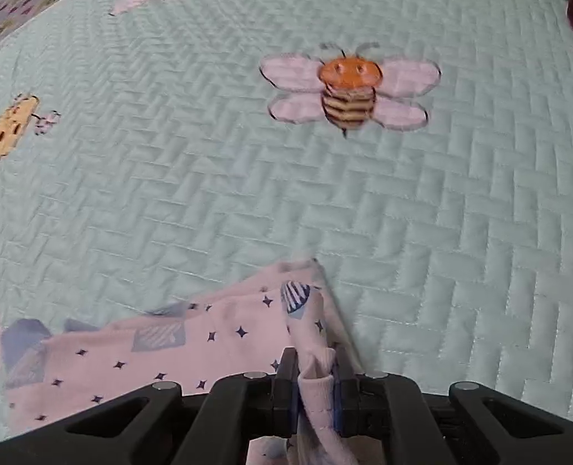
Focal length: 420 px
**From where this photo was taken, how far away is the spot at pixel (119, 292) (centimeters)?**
I'd estimate 24.5cm.

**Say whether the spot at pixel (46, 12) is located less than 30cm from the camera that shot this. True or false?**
false

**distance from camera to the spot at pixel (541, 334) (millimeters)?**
Maybe 185mm.

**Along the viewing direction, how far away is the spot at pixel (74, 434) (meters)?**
0.067m, roughly.

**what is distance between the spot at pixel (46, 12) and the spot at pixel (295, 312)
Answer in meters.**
That's roughly 0.746m.

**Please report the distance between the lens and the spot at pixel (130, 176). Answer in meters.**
Maybe 0.297m.

